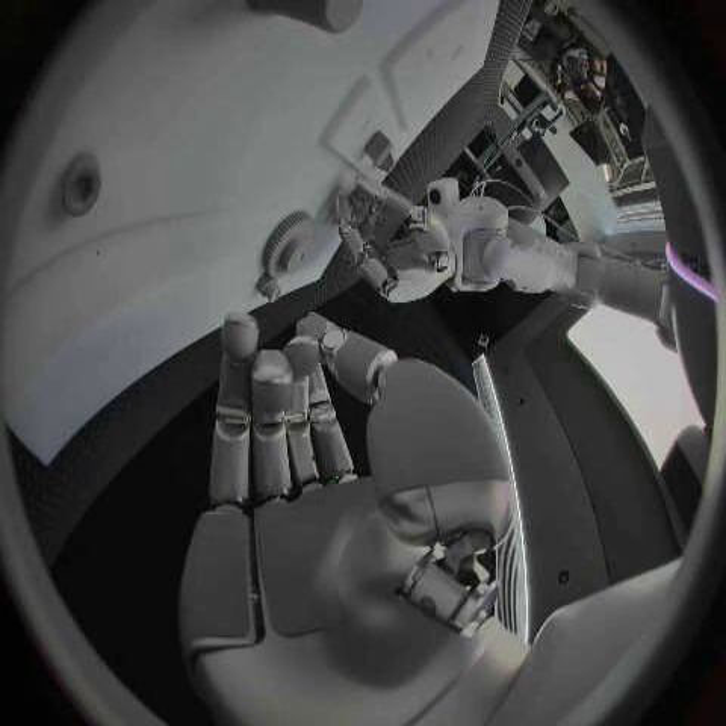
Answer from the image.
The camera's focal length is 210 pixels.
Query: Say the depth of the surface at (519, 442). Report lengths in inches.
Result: 63.2 inches
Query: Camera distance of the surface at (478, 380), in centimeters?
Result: 253.1 centimeters
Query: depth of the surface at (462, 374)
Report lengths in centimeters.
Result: 228.1 centimeters
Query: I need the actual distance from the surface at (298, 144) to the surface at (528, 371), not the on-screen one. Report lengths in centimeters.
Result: 259.4 centimeters
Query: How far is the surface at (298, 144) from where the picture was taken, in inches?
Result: 4.1 inches
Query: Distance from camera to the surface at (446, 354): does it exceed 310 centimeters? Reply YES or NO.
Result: NO
